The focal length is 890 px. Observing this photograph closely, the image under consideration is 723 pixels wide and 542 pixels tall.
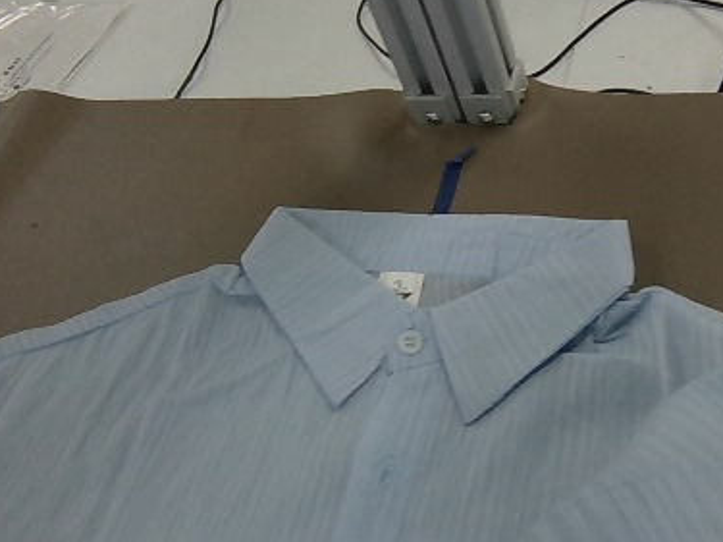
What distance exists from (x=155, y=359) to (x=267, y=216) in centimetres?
10.3

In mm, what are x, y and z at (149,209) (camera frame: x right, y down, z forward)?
(-131, -39, 570)

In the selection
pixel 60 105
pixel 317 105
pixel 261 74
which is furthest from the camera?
pixel 261 74

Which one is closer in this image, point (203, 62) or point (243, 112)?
point (243, 112)

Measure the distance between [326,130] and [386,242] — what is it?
10.9 cm

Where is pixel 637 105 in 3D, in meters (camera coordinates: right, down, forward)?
(0.153, -0.092, 0.479)

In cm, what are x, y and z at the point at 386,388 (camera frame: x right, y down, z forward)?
(1.2, 5.5, 42.7)

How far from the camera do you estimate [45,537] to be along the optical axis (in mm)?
446

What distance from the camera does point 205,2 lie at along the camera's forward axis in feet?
2.99

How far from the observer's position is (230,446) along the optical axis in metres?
0.44

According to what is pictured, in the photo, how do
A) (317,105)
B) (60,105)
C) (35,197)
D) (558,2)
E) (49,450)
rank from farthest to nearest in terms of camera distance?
(558,2) > (60,105) > (35,197) > (317,105) > (49,450)

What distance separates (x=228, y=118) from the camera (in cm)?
60.0

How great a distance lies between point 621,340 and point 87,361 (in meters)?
0.29

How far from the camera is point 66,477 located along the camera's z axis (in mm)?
463

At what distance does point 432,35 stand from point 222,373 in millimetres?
206

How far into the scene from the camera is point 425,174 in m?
0.50

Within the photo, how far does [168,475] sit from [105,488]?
0.109ft

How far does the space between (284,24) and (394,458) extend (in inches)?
21.66

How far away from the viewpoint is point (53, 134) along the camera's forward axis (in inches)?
25.87

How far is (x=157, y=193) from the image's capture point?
577 mm

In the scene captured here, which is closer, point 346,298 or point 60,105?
point 346,298

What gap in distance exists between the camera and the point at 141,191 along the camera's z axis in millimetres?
584

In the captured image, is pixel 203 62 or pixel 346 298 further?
pixel 203 62
